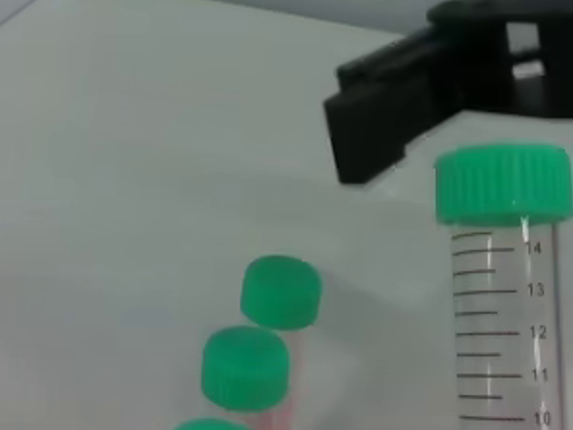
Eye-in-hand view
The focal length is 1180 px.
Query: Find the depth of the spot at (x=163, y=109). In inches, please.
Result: 25.6 inches
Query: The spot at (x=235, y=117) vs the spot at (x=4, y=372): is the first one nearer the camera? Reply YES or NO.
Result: NO
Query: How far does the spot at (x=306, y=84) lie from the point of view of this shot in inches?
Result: 28.0 inches
